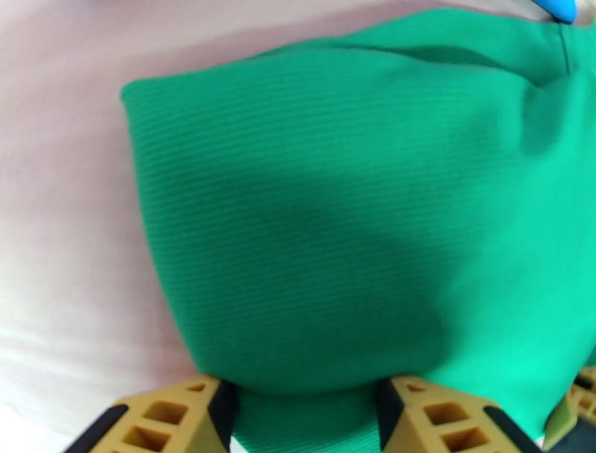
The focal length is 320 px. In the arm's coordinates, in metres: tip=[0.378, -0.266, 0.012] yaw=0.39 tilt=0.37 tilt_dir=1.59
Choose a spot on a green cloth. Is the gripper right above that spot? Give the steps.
Green cloth: at (367, 203)
Where the gripper would land: (309, 386)
Offset right in the image ~ 0.013 m
Offset up in the image ~ 0.057 m
Image right, in the arm's axes = (cos(yaw), sin(yaw)) = (cos(0.39), sin(0.39)) = (0.925, 0.380)
Image up, in the arm's axes = (-sin(yaw), cos(yaw)) = (-0.380, 0.925)
Move = offset right * image right + offset up * image up = 0.013 * (0.925, 0.380) + 0.057 * (-0.380, 0.925) = (-0.010, 0.058) m
New position = tip + move = (0.378, -0.266) + (-0.010, 0.058) = (0.368, -0.208) m
Length of the move = sqrt((-0.010)**2 + 0.058**2) = 0.059 m
Lined up (within 0.02 m)? 0.059 >= 0.02, so no
